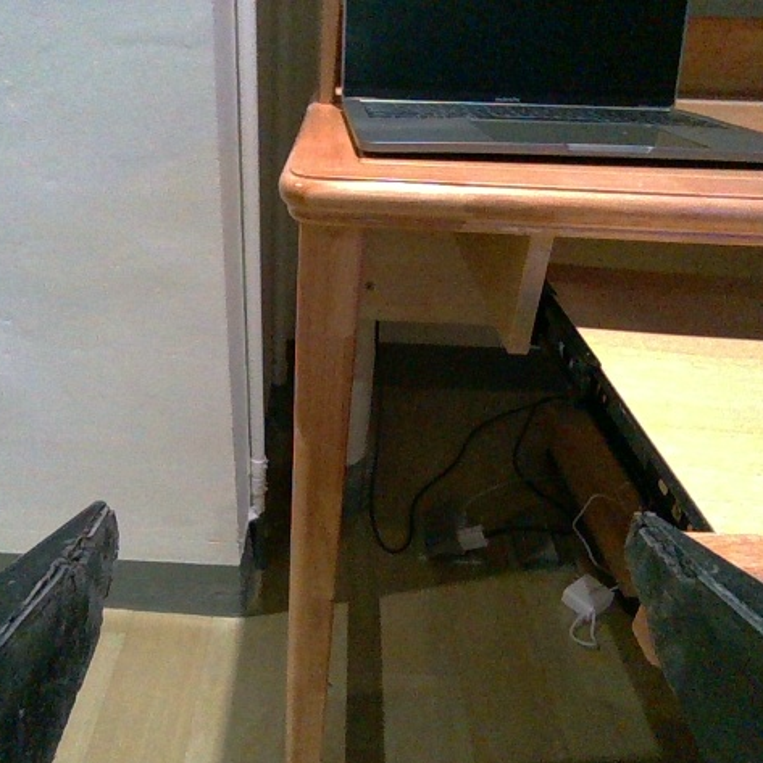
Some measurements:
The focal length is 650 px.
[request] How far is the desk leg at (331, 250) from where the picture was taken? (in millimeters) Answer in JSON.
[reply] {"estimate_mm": 363}
